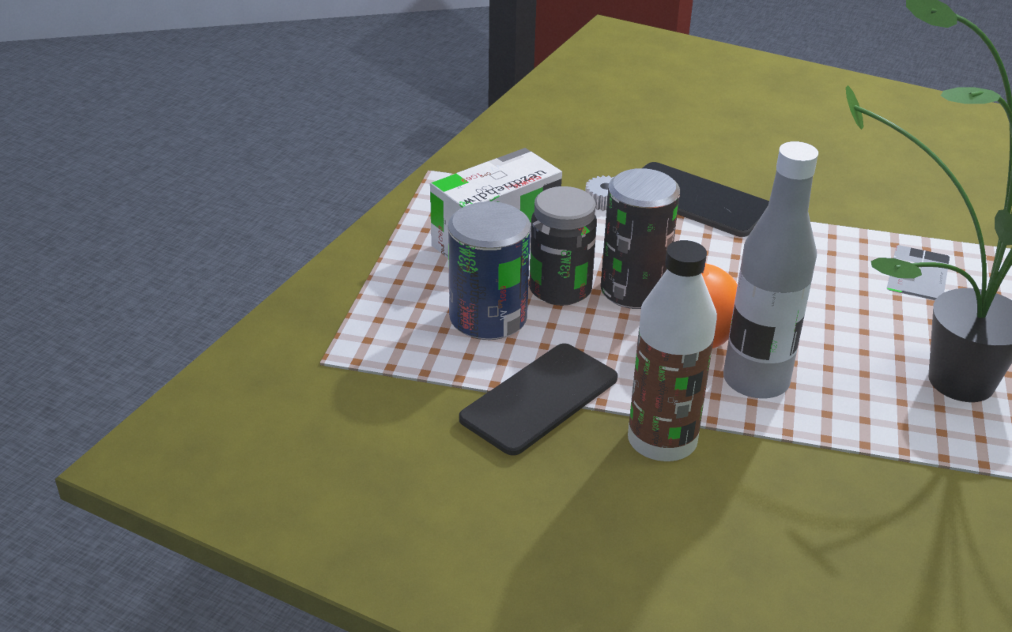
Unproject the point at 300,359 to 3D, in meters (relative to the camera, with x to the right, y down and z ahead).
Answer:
(-0.187, 0.040, 1.101)

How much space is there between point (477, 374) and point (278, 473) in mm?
203

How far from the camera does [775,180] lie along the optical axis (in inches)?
37.92

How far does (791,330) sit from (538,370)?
0.223 meters

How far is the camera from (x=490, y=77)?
2.935 metres

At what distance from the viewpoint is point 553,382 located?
3.493 feet

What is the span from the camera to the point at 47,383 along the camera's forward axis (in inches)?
87.56

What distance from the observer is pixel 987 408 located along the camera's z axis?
106.0cm

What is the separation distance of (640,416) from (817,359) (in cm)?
22.0

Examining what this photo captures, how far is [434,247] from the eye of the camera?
48.95 inches

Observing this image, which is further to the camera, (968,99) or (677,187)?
(677,187)

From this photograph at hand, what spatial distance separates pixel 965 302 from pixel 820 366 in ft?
0.449

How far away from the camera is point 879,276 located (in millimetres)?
1217

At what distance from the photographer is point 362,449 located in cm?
100.9

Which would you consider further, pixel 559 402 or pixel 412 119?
pixel 412 119

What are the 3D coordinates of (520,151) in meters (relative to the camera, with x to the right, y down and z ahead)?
(0.015, -0.171, 1.255)

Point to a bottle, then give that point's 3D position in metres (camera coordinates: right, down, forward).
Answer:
(673, 358), at (0.129, 0.033, 0.934)

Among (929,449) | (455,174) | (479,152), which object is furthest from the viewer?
(479,152)
